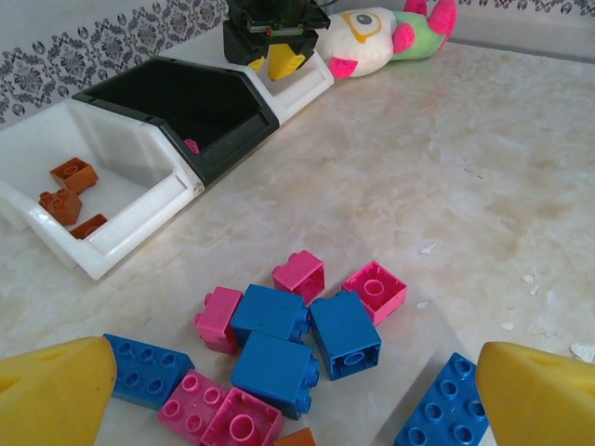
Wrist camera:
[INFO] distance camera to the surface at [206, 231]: 0.331 m
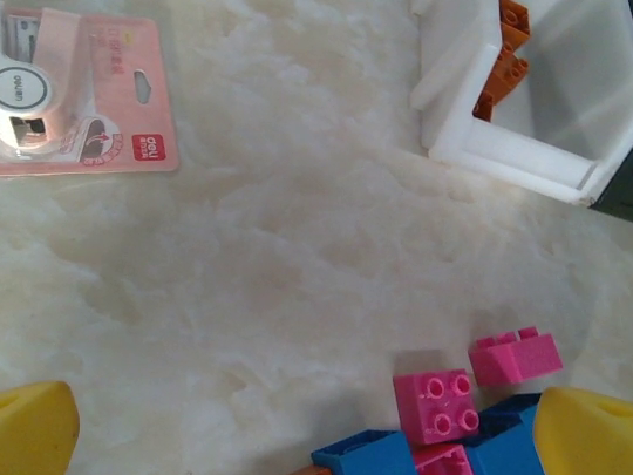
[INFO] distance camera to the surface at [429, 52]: 0.318 m
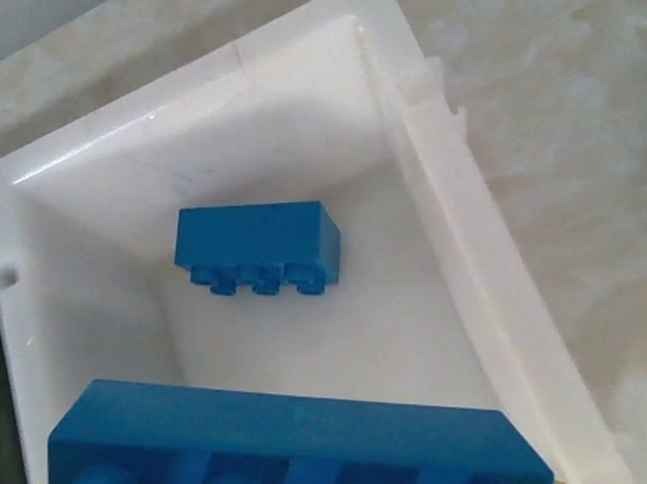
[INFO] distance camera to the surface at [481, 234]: 0.122 m
